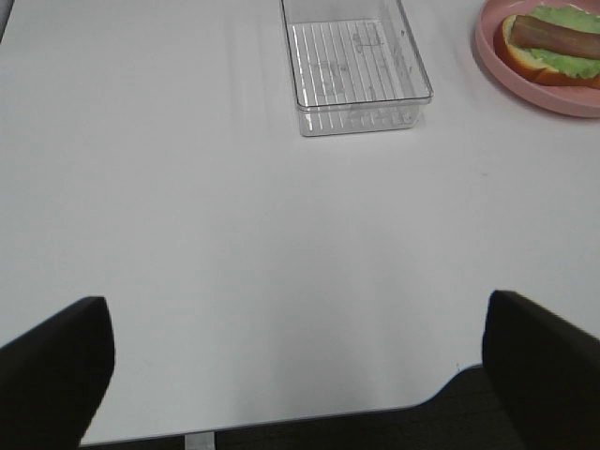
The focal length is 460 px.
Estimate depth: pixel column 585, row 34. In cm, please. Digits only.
51.8
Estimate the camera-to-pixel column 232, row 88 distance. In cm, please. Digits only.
50.4
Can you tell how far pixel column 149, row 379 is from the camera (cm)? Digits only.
34.8
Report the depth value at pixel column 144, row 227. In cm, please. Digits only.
41.5
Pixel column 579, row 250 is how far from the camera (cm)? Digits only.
41.4
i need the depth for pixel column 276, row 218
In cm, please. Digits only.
42.3
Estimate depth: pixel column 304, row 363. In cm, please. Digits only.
35.6
